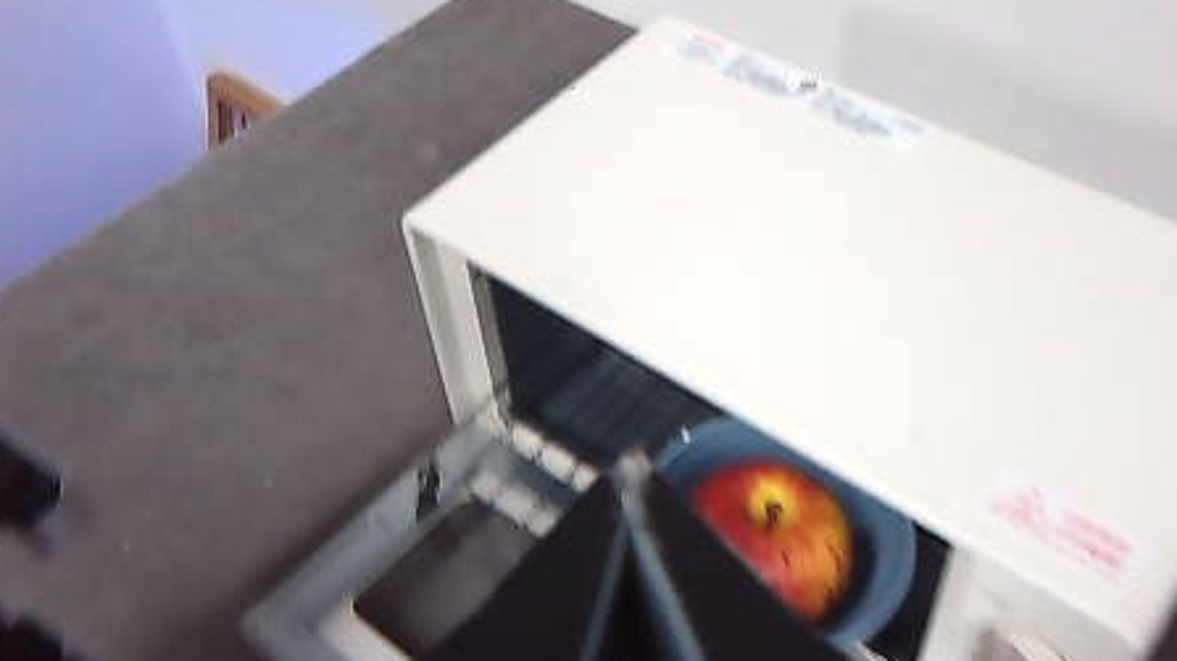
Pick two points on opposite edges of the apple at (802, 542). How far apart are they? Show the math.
True size: about 6.8 cm
Edge pixels: (729, 467), (844, 586)
Apparent size = sqrt((844 - 729)^2 + (586 - 467)^2) = 165 px
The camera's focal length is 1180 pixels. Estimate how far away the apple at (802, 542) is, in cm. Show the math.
Depth = focal length * true size / apparent size = 1180 * 6.8 / 165 = 48.6 cm
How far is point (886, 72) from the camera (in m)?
0.85
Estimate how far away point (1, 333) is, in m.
0.77
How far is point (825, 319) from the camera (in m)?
0.49
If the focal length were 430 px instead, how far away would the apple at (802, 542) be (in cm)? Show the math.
Depth = focal length * true size / apparent size = 430 * 6.8 / 165 = 17.7 cm
